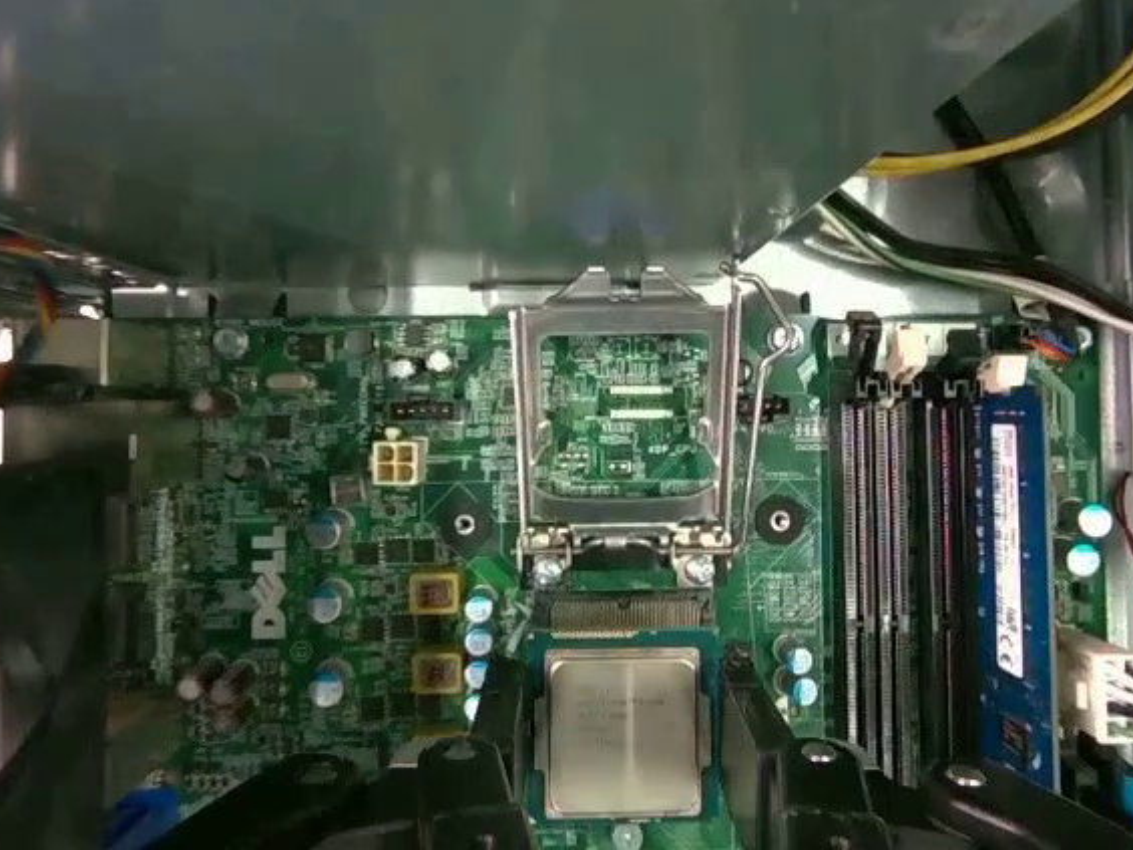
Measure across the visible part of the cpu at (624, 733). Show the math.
True size: about 2.9 cm
Edge pixels: (545, 733), (704, 733)
Apparent size = 704 - 545 = 159 px
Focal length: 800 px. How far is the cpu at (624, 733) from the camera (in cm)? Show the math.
Distance = focal length * true size / apparent size = 800 * 2.9 / 159 = 14.6 cm
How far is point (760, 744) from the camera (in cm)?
11.4
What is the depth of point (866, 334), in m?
0.179
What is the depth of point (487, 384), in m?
0.190
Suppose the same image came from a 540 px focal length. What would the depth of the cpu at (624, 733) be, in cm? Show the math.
Distance = focal length * true size / apparent size = 540 * 2.9 / 159 = 9.8 cm
